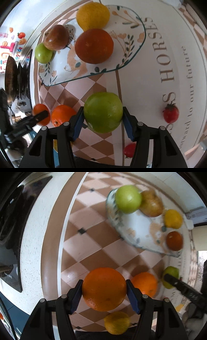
The extra depth of pixel (x=69, y=33) over pixel (x=90, y=120) is 7 centimeters.
The extra depth of pixel (x=85, y=127) over pixel (x=89, y=99) is 6 centimeters.
The extra depth of pixel (x=135, y=115) over pixel (x=97, y=21) is 3 centimeters.
Measured in 3D, the distance from pixel (x=135, y=115) to pixel (x=135, y=87) is 5 centimeters.
Pixel (x=135, y=87) lies at roughly 12 centimeters from the camera.
